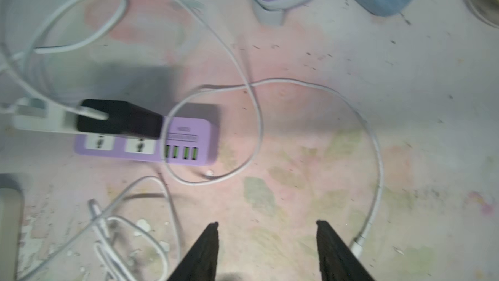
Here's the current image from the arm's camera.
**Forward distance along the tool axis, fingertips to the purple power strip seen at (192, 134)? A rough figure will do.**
12 centimeters more.

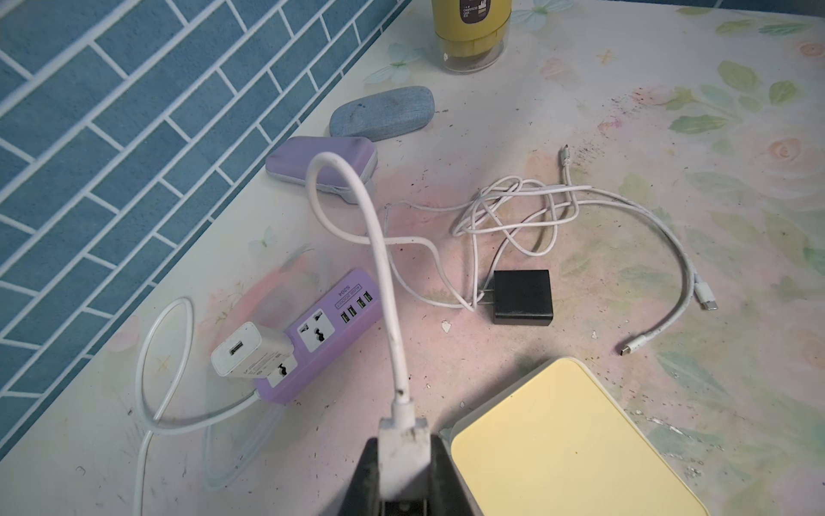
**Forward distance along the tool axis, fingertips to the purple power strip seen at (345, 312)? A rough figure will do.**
19 centimeters more.

